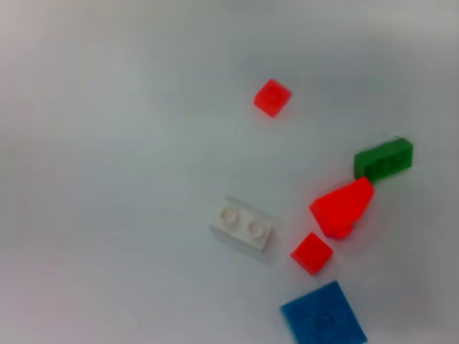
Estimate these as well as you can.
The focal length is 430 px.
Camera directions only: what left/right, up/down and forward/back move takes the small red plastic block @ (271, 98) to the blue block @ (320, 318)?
Right: 2.1 centimetres, then down: 11.6 centimetres, then back: 4.0 centimetres.
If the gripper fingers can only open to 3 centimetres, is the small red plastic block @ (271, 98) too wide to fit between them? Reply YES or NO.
NO.
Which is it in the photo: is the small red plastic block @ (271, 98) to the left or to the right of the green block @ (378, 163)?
Left.
